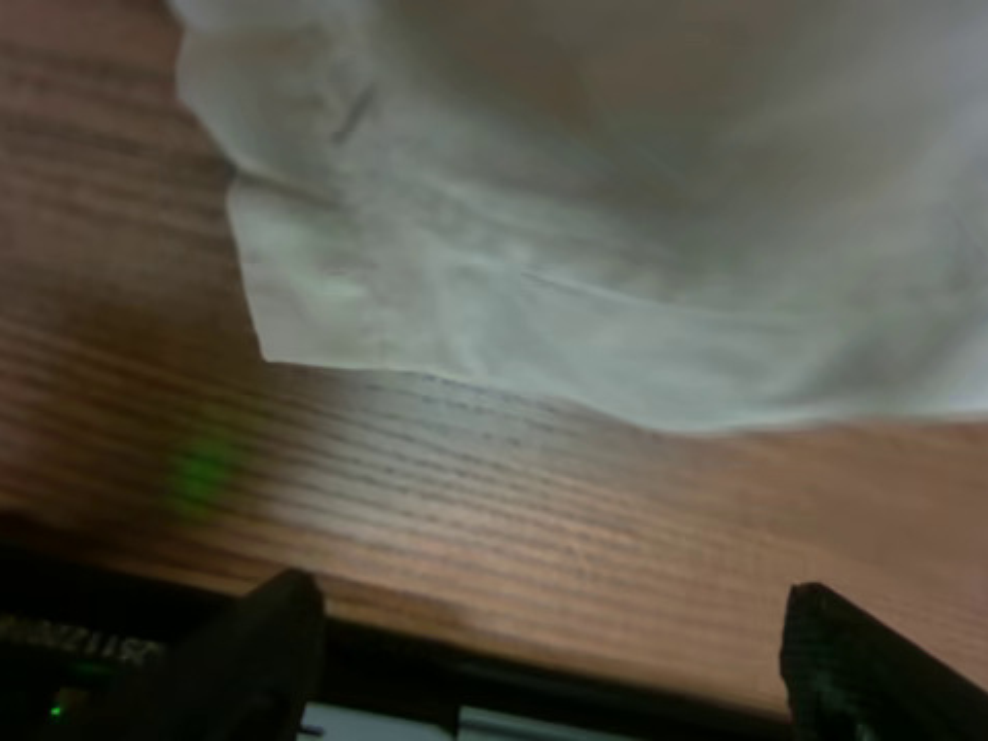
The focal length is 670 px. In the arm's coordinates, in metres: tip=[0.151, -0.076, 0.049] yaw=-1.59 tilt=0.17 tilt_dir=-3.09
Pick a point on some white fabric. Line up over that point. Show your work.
White fabric: pixel (698, 215)
Where the gripper would land: (549, 365)
Gap right in the image ~ 0.027 m
Gap up in the image ~ 0.035 m
Image right, in the arm's axes = (cos(yaw), sin(yaw)) = (cos(-1.59), sin(-1.59)) = (-0.019, -1.000)
Image up, in the arm's axes = (-sin(yaw), cos(yaw)) = (1.000, -0.019)
Move = gap right * image right + gap up * image up = 0.027 * (-0.019, -1.000) + 0.035 * (1.000, -0.019) = (0.034, -0.028) m
Goal = tip + move = (0.151, -0.076) + (0.034, -0.028) = (0.185, -0.104) m
Distance to move = sqrt(0.034**2 + (-0.028)**2) = 0.044 m
Lined up before the move (within 0.02 m)? 0.044 >= 0.02, so no
